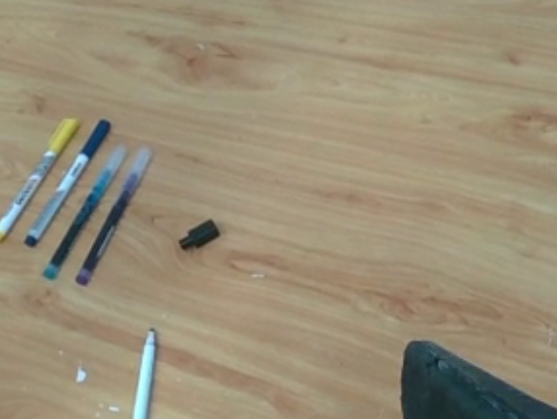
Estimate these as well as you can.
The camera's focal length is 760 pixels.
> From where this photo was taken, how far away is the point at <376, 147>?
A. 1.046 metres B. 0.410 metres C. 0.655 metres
C
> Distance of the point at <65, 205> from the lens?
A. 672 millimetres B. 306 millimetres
A
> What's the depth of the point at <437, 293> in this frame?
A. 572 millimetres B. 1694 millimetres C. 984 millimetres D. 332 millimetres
A
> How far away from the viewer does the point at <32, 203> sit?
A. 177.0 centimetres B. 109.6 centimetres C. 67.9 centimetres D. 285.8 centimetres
C
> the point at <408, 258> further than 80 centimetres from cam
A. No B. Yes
A
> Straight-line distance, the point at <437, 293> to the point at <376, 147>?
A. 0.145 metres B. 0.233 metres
A
